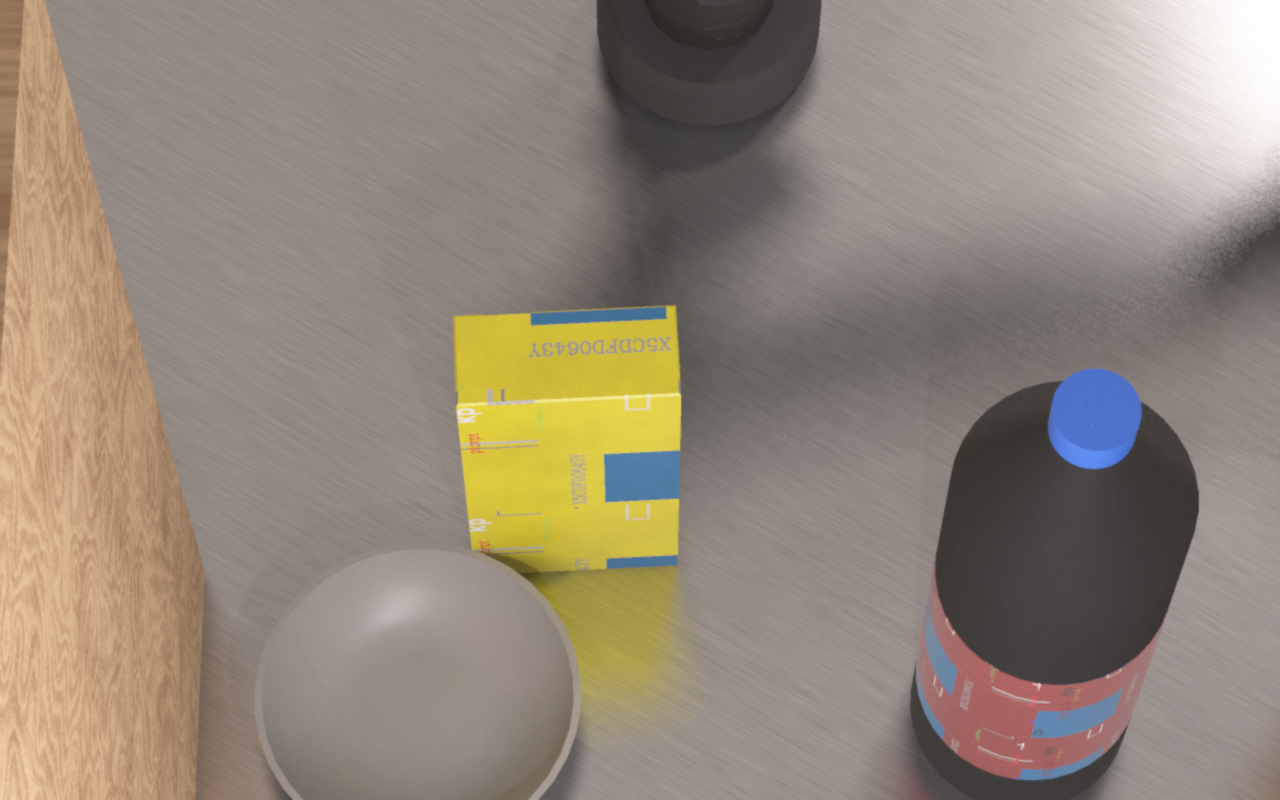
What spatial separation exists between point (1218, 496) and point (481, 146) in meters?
0.346

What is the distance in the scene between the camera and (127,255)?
1.743 metres

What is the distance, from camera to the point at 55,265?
125.9cm

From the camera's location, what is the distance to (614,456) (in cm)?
157.5

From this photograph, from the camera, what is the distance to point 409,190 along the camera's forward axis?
5.757ft

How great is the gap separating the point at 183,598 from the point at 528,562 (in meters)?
0.149

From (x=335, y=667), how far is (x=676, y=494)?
6.40 inches

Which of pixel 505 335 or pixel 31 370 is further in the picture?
pixel 505 335

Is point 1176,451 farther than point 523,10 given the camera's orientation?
No

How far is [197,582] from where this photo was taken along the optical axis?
1661mm

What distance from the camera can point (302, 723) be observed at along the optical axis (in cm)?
165.1

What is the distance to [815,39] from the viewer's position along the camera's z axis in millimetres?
1761

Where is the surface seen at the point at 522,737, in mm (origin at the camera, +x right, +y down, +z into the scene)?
(-47, 135, 1652)

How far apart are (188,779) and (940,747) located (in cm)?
29.7

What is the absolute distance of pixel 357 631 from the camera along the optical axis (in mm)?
1669

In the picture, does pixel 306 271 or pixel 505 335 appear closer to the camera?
pixel 505 335

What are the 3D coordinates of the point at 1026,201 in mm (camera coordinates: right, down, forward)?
(164, -84, 1753)

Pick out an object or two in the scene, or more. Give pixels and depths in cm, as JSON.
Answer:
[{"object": "box", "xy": [571, 436], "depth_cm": 155.4}]
